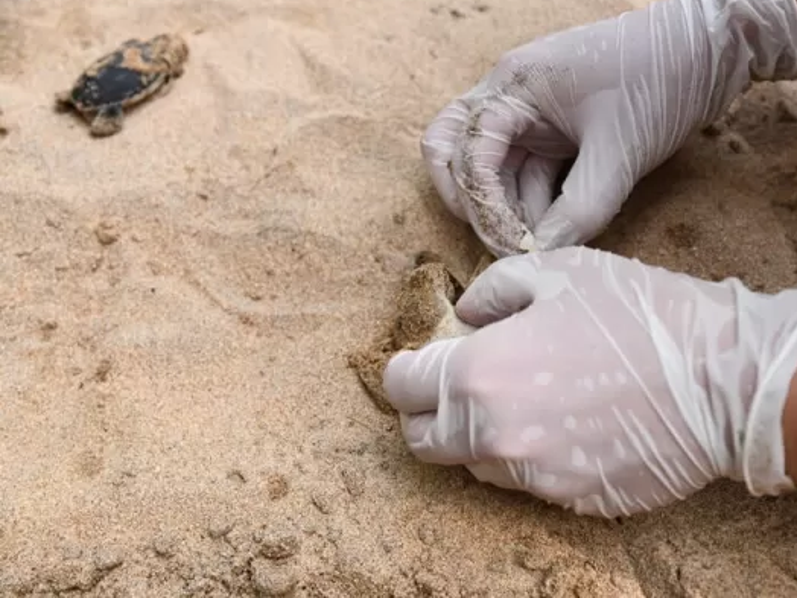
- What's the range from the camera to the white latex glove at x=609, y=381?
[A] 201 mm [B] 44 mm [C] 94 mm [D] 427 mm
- D
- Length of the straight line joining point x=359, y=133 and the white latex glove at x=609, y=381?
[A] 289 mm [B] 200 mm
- B
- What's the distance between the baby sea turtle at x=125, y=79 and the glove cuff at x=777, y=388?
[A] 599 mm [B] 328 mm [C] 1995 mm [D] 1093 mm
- B
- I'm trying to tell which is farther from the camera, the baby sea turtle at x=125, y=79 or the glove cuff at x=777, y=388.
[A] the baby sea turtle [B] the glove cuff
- A
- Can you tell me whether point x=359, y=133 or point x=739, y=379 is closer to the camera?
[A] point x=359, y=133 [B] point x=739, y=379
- B
